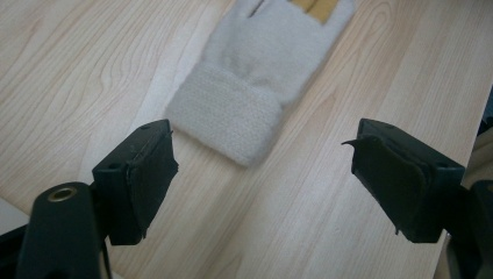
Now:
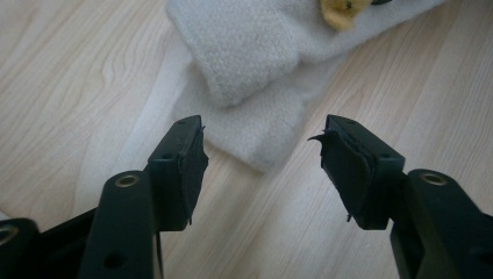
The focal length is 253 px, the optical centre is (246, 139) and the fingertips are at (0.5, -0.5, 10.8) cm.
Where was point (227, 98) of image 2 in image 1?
[213, 101]
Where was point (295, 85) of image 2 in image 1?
[274, 90]
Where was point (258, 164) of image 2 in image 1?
[241, 159]
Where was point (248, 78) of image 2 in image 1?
[230, 84]
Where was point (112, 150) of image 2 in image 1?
[110, 148]
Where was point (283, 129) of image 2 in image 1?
[263, 128]
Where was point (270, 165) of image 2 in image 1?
[252, 160]
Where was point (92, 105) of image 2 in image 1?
[91, 107]
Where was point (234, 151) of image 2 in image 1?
[219, 148]
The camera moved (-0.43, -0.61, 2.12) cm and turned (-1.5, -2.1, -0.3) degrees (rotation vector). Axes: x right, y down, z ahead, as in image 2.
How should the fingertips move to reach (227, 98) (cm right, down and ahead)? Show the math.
Match in image 1: (213, 101)
Lens distortion: small
Without the rotation = (213, 101) rotated by (1.5, 2.1, 0.3) degrees = (222, 94)
Parallax in x = 222 - 227 = -5 px, too small to triangulate
Depth ≈ 15.3 cm
Right of the camera = (x - centre x) × depth / focal length = (227 - 246) × 15.3 / 253 = -1.1 cm
Down from the camera = (y - centre y) × depth / focal length = (98 - 139) × 15.3 / 253 = -2.5 cm
From the fingertips = (right, down, depth) - fingertips = (-1.1, -2.5, 15.3) - (0.5, -0.5, 10.8) = (-1.6, -2.0, 4.5) cm
Is that point where the fingertips would close? no
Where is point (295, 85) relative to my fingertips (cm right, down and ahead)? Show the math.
Match in image 1: (274, 90)
Lens distortion: small
Without the rotation = (274, 90) rotated by (1.5, 2.1, 0.3) degrees = (284, 83)
Parallax in x = 284 - 295 = -11 px
Pixels from centre = 284 - 246 = 38 px
Depth = (focal length × move right - pixels from centre × move ahead) / parallax = (253 × (-0.43) - 38 × 2.12) / (-11) = (-108.79 - 80.56) / (-11) = -189.35 / (-11) = 17.2 cm
Right of the camera = (x - centre x) × depth / focal length = (295 - 246) × 17.2 / 253 = 3.3 cm
Down from the camera = (y - centre y) × depth / focal length = (85 - 139) × 17.2 / 253 = -3.7 cm
From the fingertips = (right, down, depth) - fingertips = (3.3, -3.7, 17.2) - (0.5, -0.5, 10.8) = (2.8, -3.2, 6.4) cm
Is that point where the fingertips would close? no
